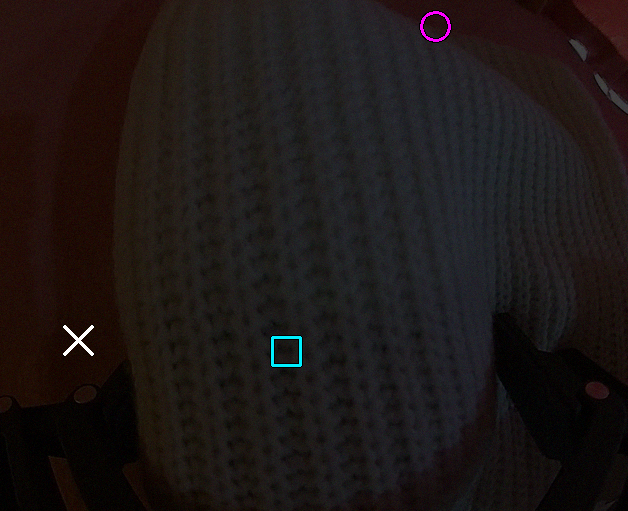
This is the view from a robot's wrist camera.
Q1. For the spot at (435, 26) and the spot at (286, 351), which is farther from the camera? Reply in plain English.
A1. The spot at (435, 26), it's more distant.

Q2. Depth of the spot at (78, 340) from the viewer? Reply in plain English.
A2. Somewhere near 10.5 centimetres.

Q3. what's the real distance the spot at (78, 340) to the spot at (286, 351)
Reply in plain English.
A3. About 8.9 centimetres apart.

